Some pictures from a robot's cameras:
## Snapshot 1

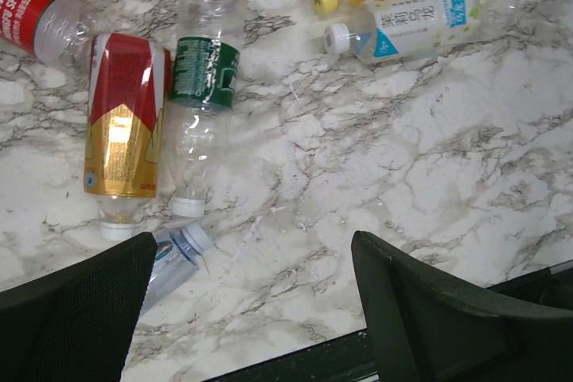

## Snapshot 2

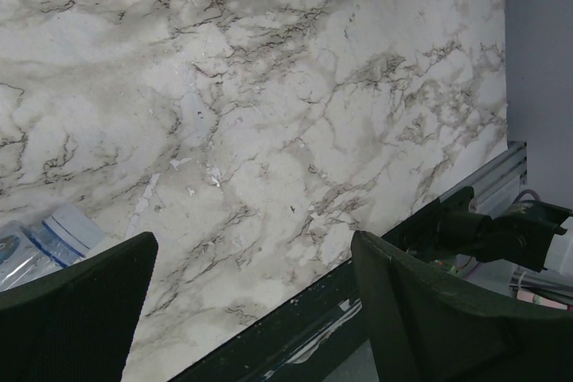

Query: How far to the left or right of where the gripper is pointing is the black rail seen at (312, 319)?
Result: About 5.6 centimetres to the right.
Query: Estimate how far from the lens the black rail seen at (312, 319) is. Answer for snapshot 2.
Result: Somewhere near 39.3 centimetres.
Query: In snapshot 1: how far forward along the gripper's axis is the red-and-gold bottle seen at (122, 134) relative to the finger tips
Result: Roughly 14.9 centimetres.
